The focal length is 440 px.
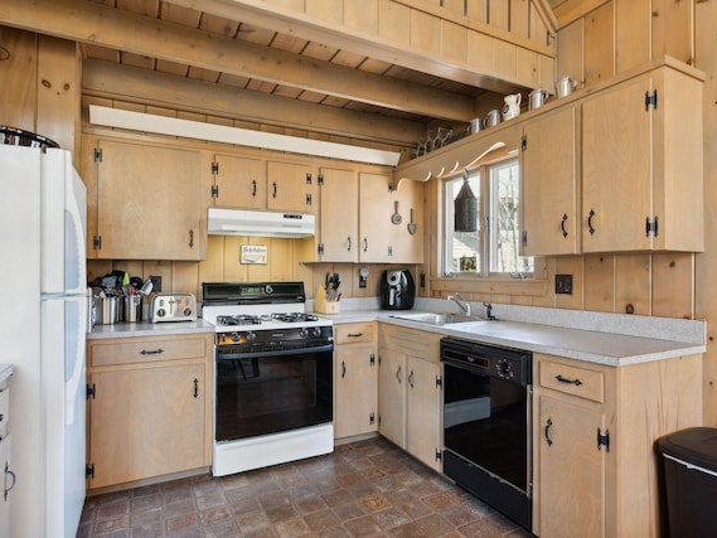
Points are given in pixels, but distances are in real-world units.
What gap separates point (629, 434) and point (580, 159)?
4.29 ft

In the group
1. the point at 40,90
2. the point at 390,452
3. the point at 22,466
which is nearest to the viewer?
the point at 22,466

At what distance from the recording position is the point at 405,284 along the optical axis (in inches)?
151

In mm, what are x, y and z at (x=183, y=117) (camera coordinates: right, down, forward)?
(-1286, -1111, 3271)

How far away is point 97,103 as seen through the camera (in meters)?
3.02

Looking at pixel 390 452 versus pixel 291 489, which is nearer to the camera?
pixel 291 489

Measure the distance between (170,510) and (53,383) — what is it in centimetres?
109

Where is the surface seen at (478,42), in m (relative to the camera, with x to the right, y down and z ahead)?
(0.70, -1.32, 2.55)

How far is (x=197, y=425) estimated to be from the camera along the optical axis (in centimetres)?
274

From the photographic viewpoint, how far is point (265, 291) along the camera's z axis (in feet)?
11.4

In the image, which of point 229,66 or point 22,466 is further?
point 229,66

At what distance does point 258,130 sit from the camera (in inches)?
139

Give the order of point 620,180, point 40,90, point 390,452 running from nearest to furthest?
1. point 620,180
2. point 40,90
3. point 390,452

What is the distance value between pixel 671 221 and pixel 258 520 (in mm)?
2436

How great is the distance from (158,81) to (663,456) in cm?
359

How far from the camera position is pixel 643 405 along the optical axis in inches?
69.0

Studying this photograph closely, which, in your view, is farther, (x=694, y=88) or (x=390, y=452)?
(x=390, y=452)

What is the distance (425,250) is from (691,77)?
2.29 m

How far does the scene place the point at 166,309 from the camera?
117 inches

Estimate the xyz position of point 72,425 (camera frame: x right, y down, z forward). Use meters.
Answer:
(-1.26, 0.69, 1.98)

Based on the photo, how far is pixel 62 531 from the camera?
178cm

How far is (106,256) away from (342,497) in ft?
6.76

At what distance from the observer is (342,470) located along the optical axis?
2.85 meters
